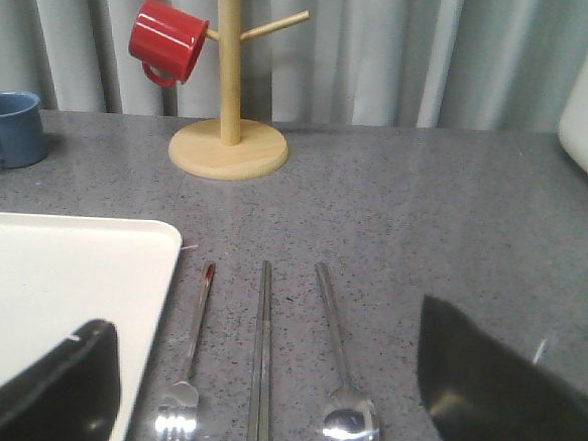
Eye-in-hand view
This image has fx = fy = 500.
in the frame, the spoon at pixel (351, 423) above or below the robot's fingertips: below
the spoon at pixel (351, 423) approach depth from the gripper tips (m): 0.153
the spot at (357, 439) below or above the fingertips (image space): below
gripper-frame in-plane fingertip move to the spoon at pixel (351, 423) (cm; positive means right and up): [5.2, -16.4]
